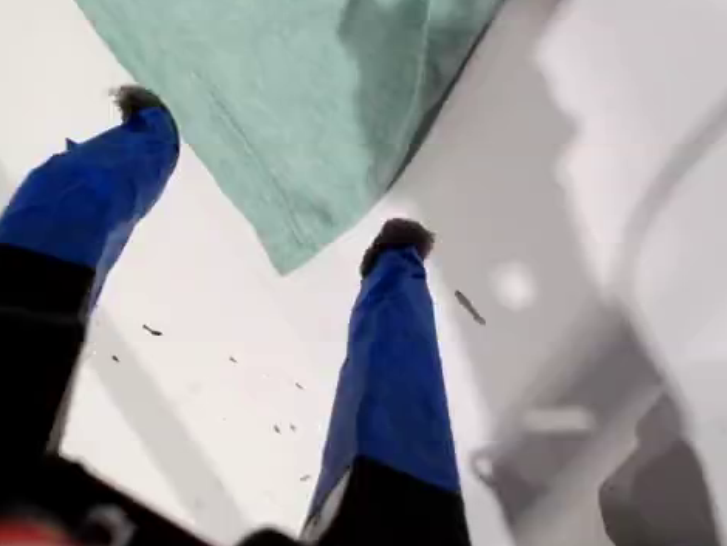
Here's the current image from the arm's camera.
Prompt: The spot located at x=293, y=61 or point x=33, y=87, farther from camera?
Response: Point x=33, y=87

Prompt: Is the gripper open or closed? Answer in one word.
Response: Open

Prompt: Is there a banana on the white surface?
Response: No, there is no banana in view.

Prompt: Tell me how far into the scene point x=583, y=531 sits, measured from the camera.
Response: Roughly 295mm

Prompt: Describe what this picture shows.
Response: A gripper with two blue-wrapped fingers and dark tips is over a white surface with small dark marks, near a piece of light green fabric.

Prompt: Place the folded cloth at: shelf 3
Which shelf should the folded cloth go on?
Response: Shelf 3

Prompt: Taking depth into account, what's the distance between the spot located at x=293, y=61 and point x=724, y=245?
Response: Roughly 159mm

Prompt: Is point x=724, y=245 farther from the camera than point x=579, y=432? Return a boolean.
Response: False

